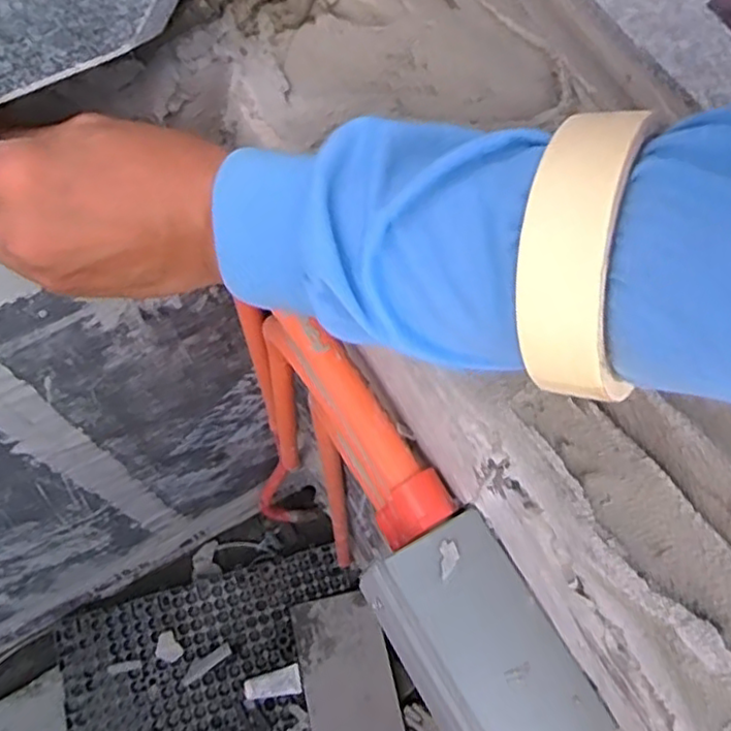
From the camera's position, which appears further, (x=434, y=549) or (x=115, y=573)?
(x=115, y=573)

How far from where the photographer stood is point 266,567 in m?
1.28

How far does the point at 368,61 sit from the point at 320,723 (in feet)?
3.73

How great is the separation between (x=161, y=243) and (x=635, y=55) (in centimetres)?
23.7

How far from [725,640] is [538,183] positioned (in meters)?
0.18

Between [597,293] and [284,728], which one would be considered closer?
[597,293]

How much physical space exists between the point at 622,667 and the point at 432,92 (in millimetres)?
263

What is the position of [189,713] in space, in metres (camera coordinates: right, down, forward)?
(-0.300, 0.595, 1.183)

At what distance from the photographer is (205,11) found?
1.099 feet

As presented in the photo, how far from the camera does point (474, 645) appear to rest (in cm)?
30.9

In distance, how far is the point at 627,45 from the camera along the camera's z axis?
1.080 feet

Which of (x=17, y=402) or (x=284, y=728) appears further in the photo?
(x=284, y=728)

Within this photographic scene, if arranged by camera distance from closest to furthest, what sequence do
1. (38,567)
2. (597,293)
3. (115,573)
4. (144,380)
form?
(597,293) → (144,380) → (38,567) → (115,573)

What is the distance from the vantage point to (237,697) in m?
1.19

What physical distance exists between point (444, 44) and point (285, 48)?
7.7cm

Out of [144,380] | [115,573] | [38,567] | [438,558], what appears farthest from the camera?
[115,573]

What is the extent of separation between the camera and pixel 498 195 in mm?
211

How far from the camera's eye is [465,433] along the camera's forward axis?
292mm

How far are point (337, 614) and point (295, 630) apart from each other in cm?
7.7

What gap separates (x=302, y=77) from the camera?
1.103 ft

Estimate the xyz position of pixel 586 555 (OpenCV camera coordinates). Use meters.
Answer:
(0.084, 0.072, 0.263)

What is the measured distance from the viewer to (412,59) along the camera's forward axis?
0.34 m

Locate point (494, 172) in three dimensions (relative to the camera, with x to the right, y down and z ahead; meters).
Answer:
(0.041, -0.061, 0.220)
